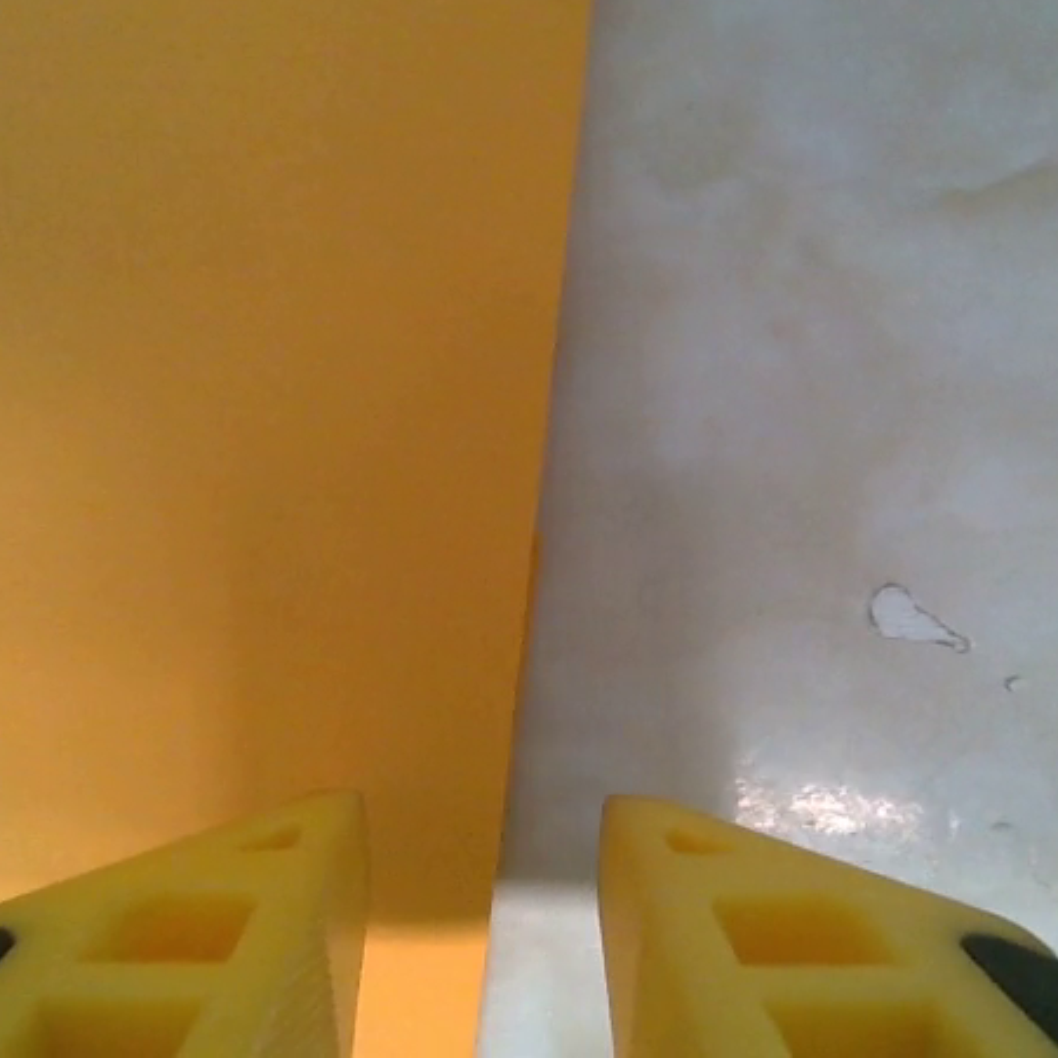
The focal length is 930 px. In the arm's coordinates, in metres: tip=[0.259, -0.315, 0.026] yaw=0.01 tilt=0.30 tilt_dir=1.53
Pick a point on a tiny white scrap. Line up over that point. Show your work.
Tiny white scrap: at (896, 617)
Spot straight below the gripper: (482, 788)
Offset right in the picture ≈ 0.045 m
Offset up in the picture ≈ 0.021 m
Picture right, in the arm's axes = (cos(yaw), sin(yaw)) = (cos(0.01), sin(0.01)) = (1.000, 0.010)
Picture up, in the arm's axes = (-sin(yaw), cos(yaw)) = (-0.010, 1.000)
Move = offset right × picture right + offset up × picture up = 0.045 × (1.000, 0.010) + 0.021 × (-0.010, 1.000) = (0.045, 0.021) m
Goal = tip + move = (0.259, -0.315) + (0.045, 0.021) = (0.304, -0.294) m
Length of the move = √(0.045² + 0.021²) = 0.050 m
Already lined up (within 0.02 m)? 0.050 ≥ 0.02, so no
